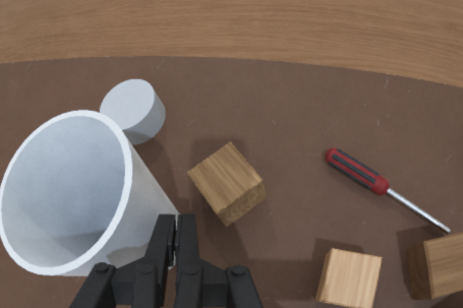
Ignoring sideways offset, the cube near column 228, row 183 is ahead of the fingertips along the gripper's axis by 4.6 centimeters.
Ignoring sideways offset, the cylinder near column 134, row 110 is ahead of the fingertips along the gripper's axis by 11.4 centimeters.
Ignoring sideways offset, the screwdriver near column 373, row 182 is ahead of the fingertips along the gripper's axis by 4.1 centimeters.
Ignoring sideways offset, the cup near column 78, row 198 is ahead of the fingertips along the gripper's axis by 4.1 centimeters.
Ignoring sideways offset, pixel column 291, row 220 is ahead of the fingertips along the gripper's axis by 4.9 centimeters.
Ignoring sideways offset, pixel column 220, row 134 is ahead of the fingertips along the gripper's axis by 10.7 centimeters.
